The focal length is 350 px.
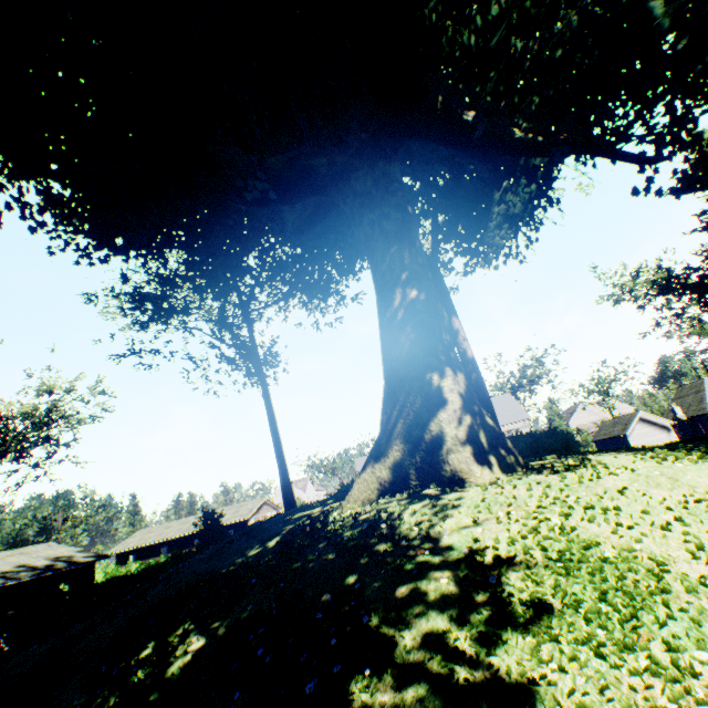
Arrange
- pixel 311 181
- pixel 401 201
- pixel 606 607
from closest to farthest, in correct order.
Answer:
pixel 606 607 → pixel 401 201 → pixel 311 181

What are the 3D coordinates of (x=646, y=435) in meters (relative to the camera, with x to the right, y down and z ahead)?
(36.99, 10.28, 44.75)

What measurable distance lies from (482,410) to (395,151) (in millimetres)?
8378

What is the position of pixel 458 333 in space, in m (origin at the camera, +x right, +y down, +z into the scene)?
(4.34, -0.85, 14.69)

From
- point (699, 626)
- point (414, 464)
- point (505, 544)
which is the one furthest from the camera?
point (414, 464)

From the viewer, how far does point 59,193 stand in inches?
492

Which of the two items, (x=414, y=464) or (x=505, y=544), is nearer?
(x=505, y=544)

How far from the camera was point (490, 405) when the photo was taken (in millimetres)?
13445

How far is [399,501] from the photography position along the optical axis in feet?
25.3

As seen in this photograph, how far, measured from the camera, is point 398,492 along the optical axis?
8.47 meters

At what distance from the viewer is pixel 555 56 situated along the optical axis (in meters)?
9.41

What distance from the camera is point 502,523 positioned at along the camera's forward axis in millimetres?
5566

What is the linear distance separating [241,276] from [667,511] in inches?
791

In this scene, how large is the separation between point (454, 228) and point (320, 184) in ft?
20.1

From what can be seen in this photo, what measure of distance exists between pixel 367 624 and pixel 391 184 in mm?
10768

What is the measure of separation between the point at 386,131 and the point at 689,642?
484 inches

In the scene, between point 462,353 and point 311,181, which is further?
point 462,353

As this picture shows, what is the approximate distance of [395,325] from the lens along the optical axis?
934 centimetres

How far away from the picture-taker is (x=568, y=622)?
350cm

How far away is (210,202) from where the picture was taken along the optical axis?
9.12m

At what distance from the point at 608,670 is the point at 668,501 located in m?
3.27

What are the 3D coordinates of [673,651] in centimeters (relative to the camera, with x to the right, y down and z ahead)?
(258, 240, 286)

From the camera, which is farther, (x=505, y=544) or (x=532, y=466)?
(x=532, y=466)
